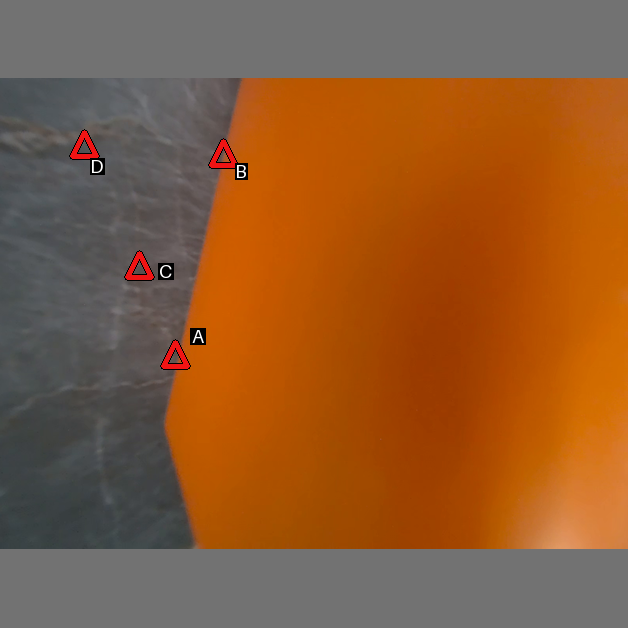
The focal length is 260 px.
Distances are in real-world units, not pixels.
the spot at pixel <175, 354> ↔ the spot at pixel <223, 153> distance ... 5 cm.
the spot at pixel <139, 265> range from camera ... 7 cm.
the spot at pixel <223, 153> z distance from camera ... 7 cm.
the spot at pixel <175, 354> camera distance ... 7 cm.
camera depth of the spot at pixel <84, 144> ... 6 cm.
